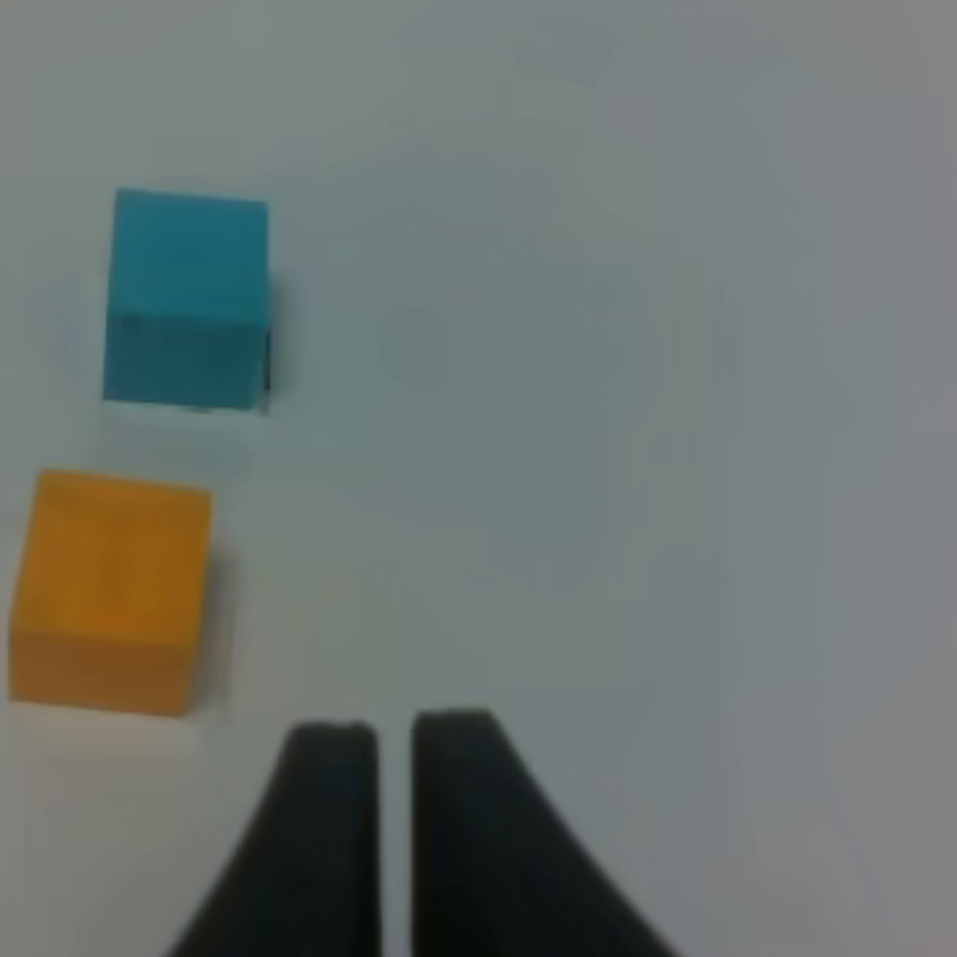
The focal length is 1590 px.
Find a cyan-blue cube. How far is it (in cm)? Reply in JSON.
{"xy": [189, 271], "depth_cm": 40.0}
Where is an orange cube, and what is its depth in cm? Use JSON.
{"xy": [104, 621], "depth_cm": 34.5}
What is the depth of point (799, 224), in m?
0.50
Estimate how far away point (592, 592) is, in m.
0.41
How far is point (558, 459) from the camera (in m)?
0.43
